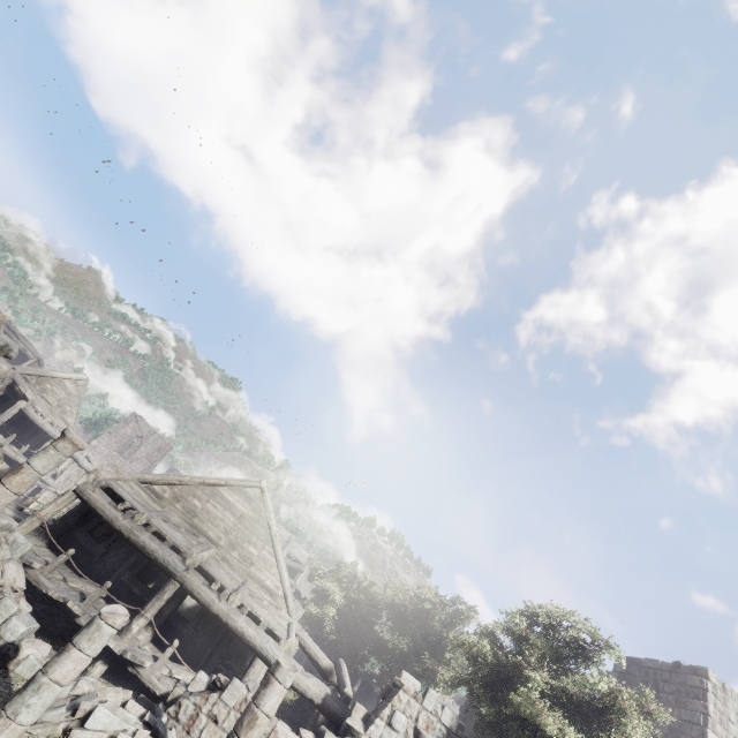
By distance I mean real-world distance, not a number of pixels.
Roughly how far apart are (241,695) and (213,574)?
3.98 metres

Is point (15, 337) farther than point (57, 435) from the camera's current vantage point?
Yes

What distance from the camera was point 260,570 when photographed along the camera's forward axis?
1452 centimetres

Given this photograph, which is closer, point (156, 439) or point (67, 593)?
point (67, 593)

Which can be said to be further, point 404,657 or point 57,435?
point 57,435

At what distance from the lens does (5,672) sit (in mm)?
7891

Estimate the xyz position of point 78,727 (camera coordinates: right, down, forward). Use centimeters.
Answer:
(-566, 698, 720)

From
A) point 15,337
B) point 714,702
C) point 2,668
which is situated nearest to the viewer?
point 2,668

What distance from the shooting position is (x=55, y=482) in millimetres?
27453

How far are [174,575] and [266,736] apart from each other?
511 centimetres

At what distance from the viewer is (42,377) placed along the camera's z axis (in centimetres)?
2483

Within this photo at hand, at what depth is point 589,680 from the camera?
34.3ft

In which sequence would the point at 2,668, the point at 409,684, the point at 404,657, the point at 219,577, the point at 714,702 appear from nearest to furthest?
1. the point at 2,668
2. the point at 409,684
3. the point at 219,577
4. the point at 714,702
5. the point at 404,657

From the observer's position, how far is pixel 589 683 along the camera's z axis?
1108 cm

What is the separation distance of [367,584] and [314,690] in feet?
50.2

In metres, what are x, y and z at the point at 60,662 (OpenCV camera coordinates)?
(-5.57, 5.30, 6.66)

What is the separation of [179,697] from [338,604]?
16893mm

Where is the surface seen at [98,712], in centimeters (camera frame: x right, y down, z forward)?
(-540, 686, 738)

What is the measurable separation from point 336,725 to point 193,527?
828cm

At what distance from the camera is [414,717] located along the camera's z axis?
10156 mm

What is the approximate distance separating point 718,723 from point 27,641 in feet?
75.5

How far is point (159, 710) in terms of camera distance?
855 centimetres

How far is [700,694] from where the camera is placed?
14.6 meters
